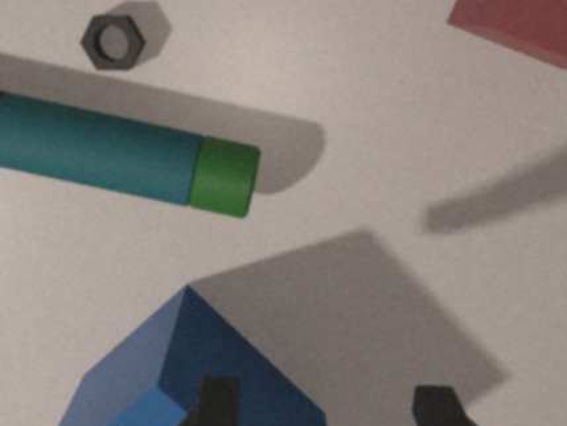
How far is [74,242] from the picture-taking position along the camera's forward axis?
0.524 ft

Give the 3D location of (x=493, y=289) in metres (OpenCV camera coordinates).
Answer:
(0.058, 0.021, 0.167)

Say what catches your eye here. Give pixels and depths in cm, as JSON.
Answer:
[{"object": "nut", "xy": [95, 46], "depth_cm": 13.8}, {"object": "marker", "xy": [41, 136], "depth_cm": 13.2}, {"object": "block", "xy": [159, 396], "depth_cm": 12.1}]

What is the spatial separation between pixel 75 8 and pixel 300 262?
87mm

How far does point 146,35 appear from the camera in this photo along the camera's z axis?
0.466ft

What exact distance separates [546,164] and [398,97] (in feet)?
0.141

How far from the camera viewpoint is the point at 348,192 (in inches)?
6.17

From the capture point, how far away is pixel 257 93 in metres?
0.148

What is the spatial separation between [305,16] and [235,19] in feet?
0.056

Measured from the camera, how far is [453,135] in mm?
152

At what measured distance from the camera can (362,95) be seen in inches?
5.84

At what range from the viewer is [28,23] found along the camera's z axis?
0.460 ft

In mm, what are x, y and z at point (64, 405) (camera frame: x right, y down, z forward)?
(-66, 58, 177)

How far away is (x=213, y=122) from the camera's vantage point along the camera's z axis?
150 millimetres
